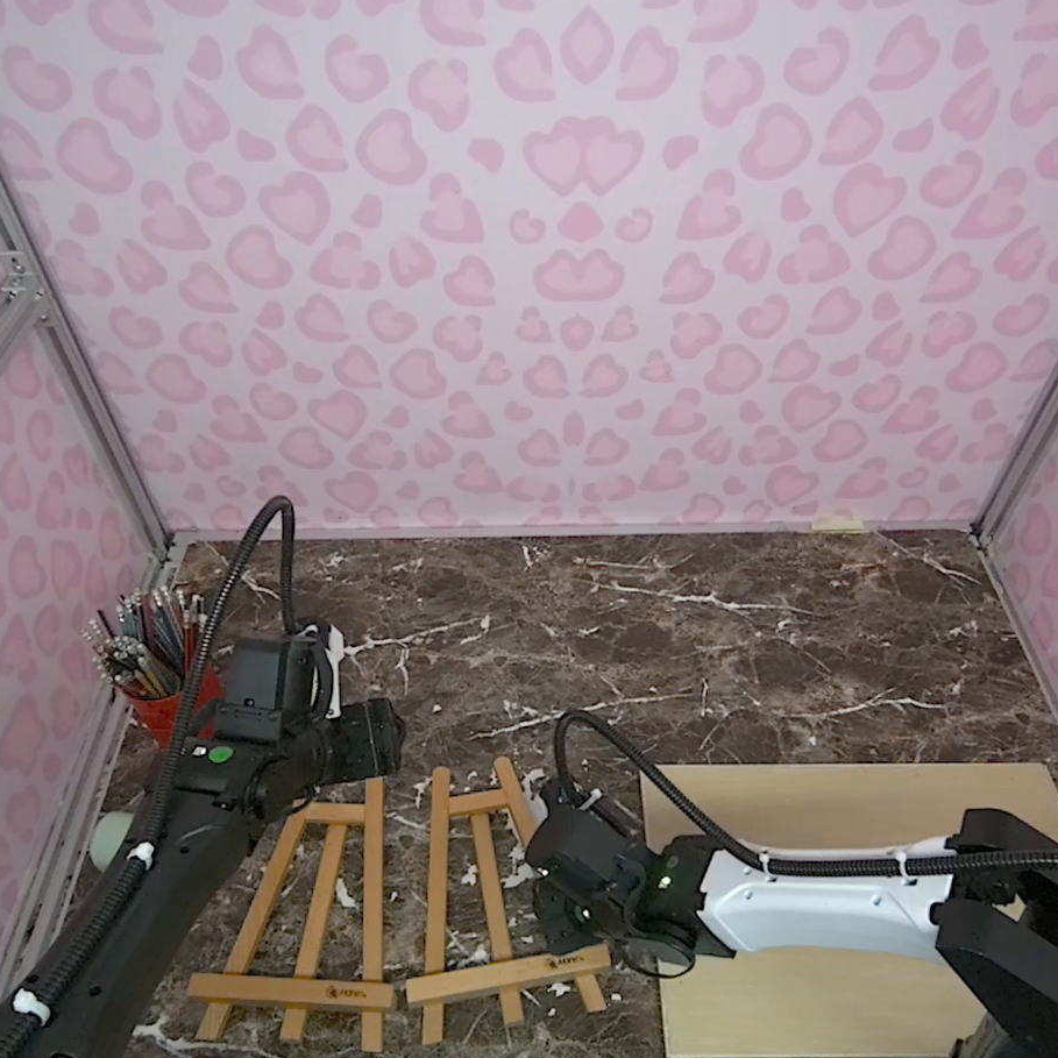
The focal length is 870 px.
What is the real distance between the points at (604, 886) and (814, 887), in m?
0.175
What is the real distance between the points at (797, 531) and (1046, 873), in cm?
80.9
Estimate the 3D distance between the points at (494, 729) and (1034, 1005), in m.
0.662
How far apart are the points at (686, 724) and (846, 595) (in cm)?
31.1
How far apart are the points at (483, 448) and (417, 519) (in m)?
0.164
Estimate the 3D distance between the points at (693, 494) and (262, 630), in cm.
61.9
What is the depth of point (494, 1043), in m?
0.816
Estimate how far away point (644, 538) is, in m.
1.238
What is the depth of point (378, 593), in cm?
117.4
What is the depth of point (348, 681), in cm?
108.4
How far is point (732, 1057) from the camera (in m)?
0.795
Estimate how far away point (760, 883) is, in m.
0.579
